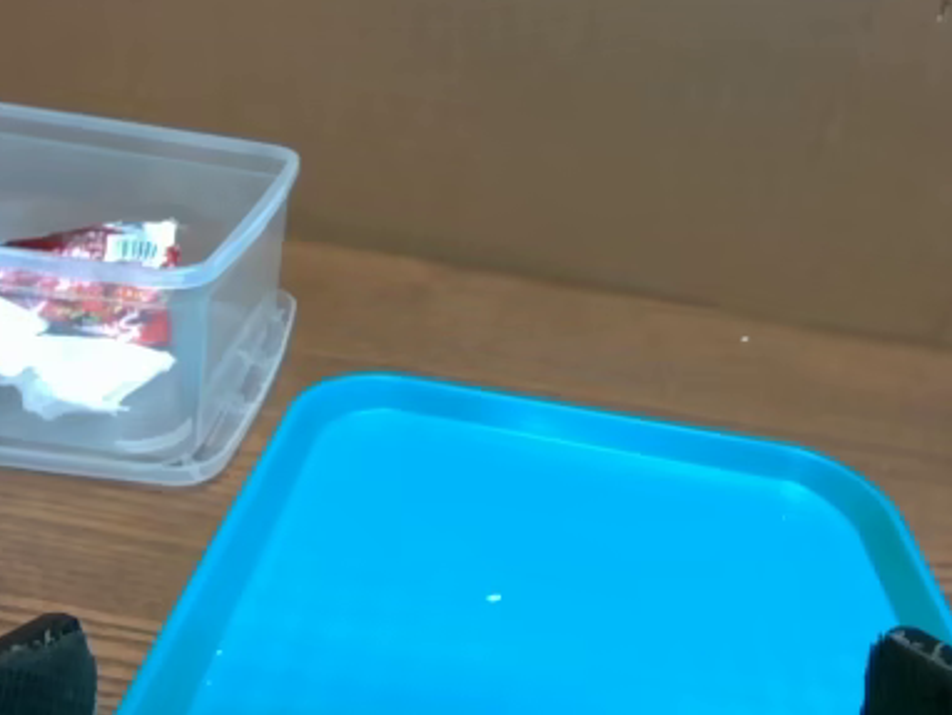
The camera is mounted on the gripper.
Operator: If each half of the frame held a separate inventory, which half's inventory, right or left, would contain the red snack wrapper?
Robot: Left
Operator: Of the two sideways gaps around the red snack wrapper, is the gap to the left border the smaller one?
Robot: Yes
